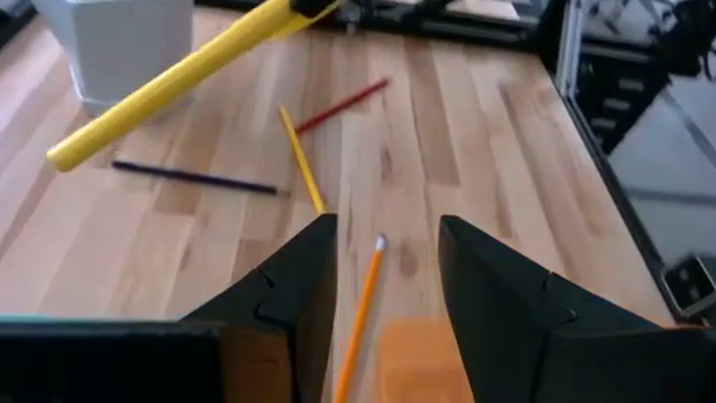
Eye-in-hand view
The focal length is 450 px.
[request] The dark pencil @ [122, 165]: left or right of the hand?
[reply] left
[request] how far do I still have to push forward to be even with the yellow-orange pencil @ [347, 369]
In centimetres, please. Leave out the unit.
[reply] 16.0
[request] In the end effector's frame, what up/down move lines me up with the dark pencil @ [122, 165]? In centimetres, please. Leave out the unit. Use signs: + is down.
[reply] 9.5
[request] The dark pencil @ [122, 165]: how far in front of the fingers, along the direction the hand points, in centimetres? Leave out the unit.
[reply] 30.3
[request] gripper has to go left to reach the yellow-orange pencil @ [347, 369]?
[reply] Yes
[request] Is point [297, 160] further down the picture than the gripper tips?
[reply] No
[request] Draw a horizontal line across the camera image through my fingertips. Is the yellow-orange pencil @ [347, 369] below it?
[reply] Yes
